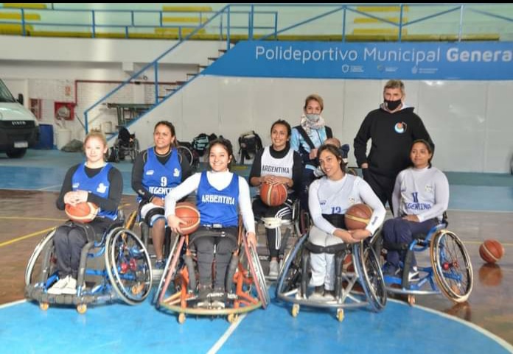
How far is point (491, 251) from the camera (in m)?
5.23
